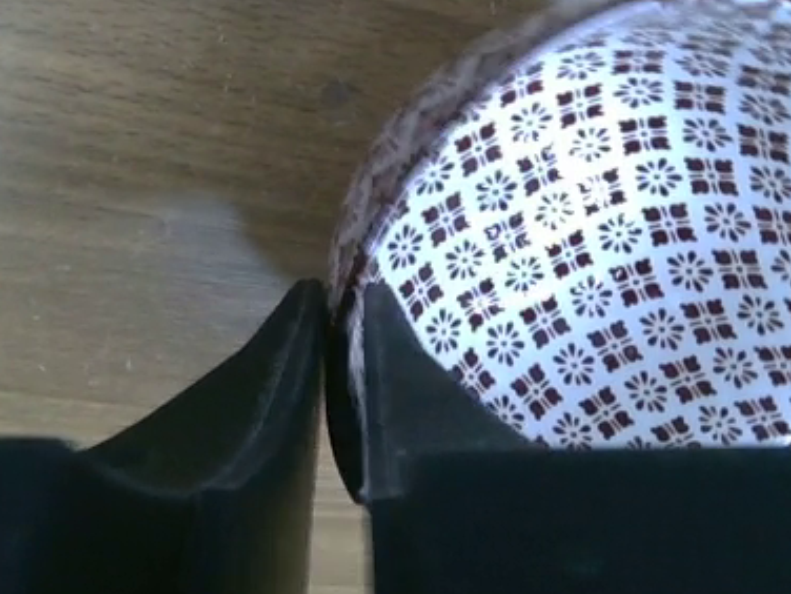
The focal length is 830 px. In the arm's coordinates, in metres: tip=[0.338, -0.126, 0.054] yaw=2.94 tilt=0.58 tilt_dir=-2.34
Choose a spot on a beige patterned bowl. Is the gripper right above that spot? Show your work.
Beige patterned bowl: at (632, 218)
Going straight down, the gripper lands at: (292, 220)
Error right in the picture ≈ 0.074 m
Error up in the picture ≈ -0.002 m
Picture right, in the arm's axes = (cos(yaw), sin(yaw)) = (cos(2.94), sin(2.94)) = (-0.980, 0.200)
Picture up, in the arm's axes = (-sin(yaw), cos(yaw)) = (-0.200, -0.980)
Move = error right · picture right + error up · picture up = 0.074 · (-0.980, 0.200) + (-0.002) · (-0.200, -0.980) = (-0.072, 0.017) m
Goal = tip + move = (0.338, -0.126) + (-0.072, 0.017) = (0.266, -0.109) m
Length of the move = √((-0.072)² + 0.017²) = 0.074 m
Lined up (within 0.02 m)? 0.074 ≥ 0.02, so no
